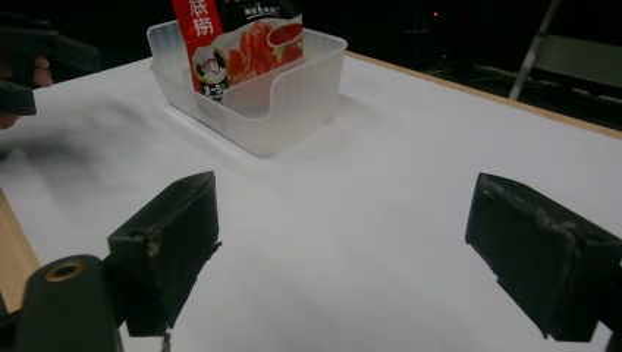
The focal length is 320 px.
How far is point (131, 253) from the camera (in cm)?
6.2
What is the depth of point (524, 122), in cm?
39.1
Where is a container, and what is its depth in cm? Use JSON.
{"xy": [282, 104], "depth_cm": 30.6}
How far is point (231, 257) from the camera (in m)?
0.249
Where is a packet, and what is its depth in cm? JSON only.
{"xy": [241, 33], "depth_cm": 35.2}
